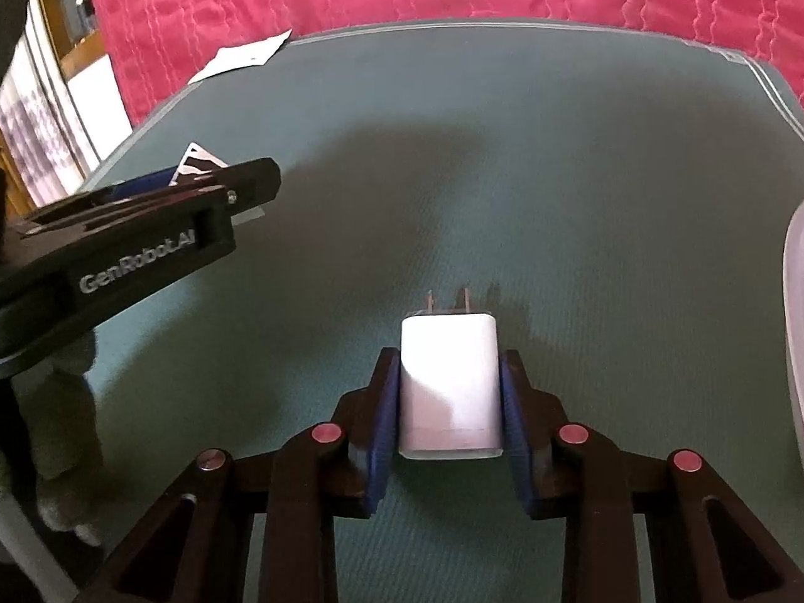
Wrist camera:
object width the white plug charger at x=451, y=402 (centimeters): 2.9
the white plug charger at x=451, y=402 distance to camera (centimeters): 10.5
